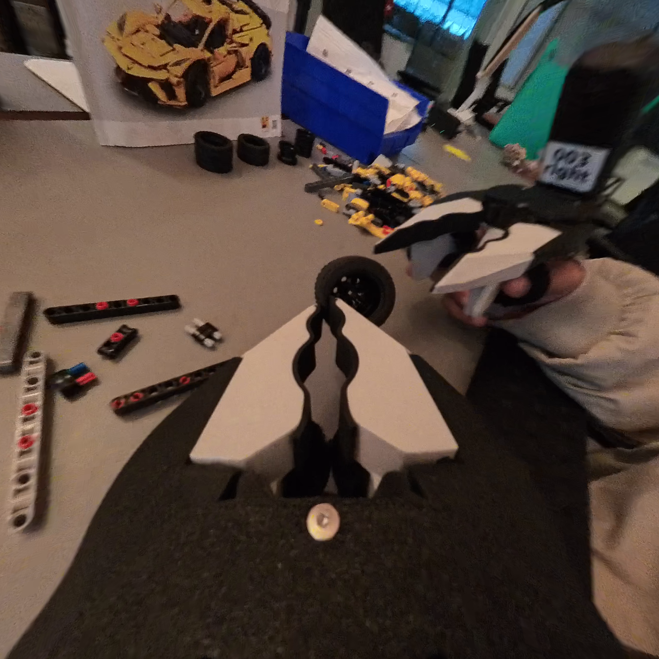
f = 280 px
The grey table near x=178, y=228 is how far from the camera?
About 25.3 cm
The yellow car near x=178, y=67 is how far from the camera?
About 30.1 cm
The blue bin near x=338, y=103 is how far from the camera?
About 46.6 cm
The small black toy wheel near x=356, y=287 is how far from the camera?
About 15.5 cm
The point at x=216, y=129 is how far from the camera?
About 37.3 cm
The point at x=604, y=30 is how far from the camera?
About 405.3 cm
